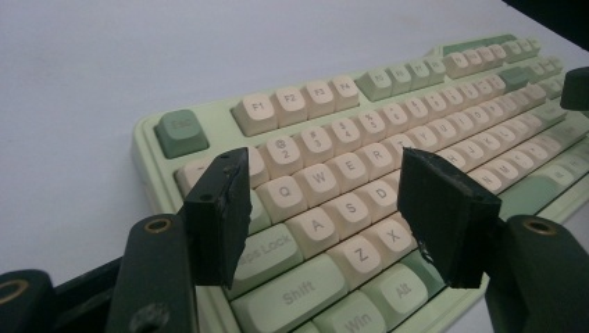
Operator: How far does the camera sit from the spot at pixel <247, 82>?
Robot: 21.9 centimeters.
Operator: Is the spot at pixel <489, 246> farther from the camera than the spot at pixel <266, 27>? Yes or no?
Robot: No.
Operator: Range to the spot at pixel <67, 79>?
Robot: 18.4 centimeters.
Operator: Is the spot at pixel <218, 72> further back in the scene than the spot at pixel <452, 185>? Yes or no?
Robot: Yes.
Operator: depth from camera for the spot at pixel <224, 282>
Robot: 7.2 centimeters.
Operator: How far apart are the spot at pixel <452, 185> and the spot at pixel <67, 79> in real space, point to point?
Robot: 21.7 centimeters.
